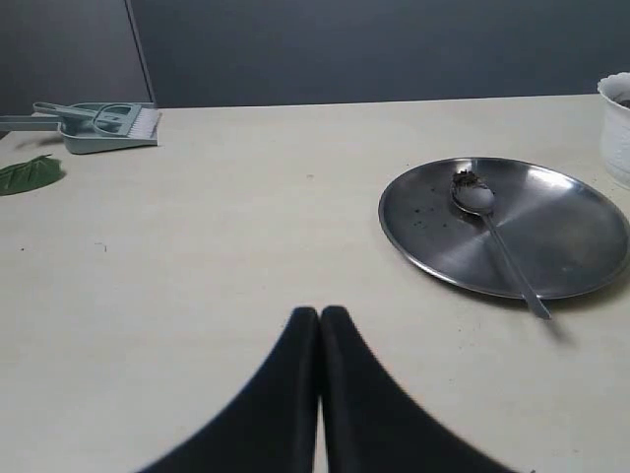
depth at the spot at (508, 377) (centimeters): 30.5
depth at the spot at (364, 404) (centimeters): 7.5
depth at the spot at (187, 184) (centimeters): 51.4
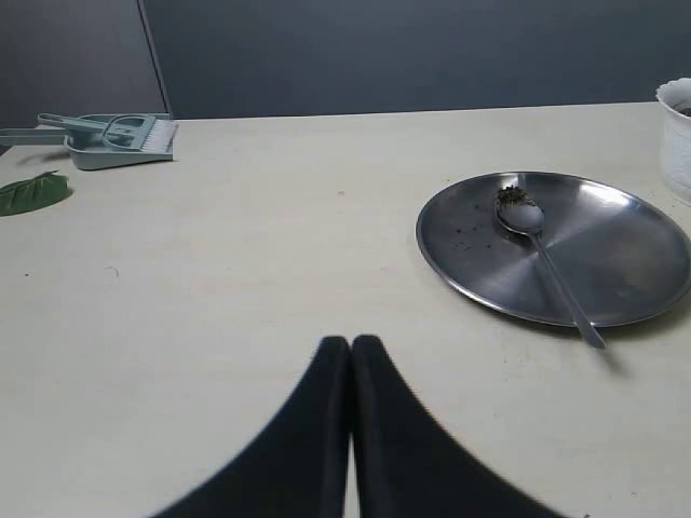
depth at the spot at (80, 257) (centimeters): 45.2
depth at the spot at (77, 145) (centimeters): 59.3
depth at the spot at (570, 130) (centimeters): 60.4
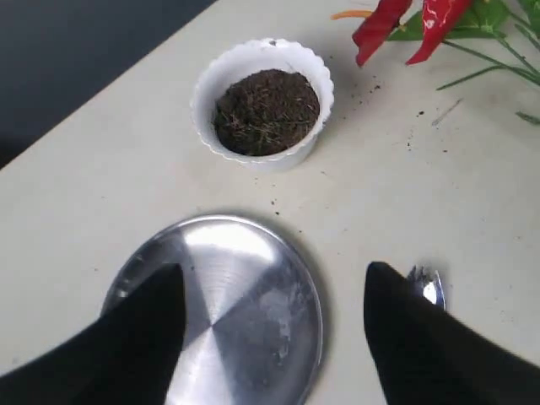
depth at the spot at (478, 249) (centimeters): 35.9
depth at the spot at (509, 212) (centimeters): 36.6
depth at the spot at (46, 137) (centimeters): 48.5
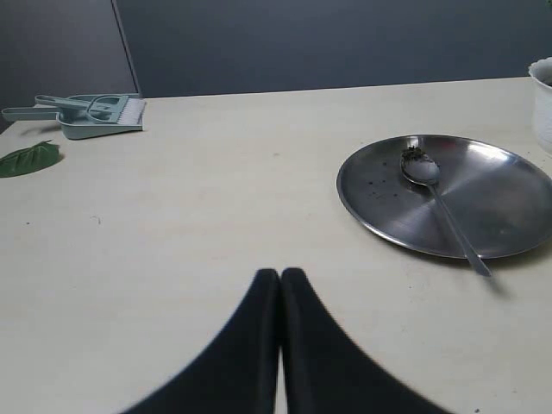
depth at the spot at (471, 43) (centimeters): 91.4
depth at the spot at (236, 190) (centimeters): 46.2
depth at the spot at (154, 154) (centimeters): 53.7
